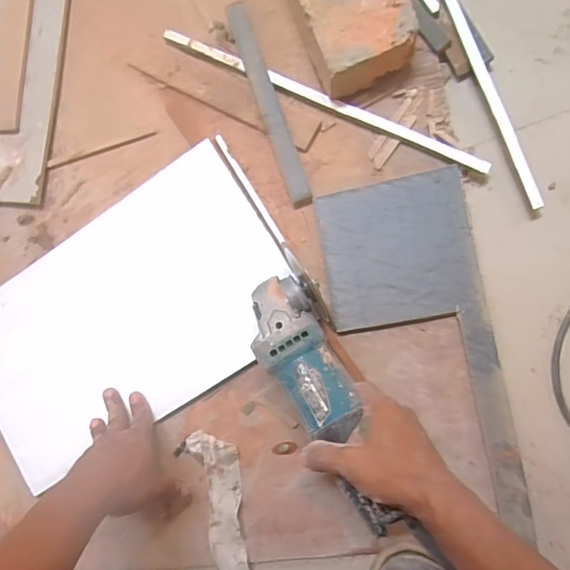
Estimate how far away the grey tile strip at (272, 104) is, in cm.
53.5
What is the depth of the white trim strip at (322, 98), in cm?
52.9
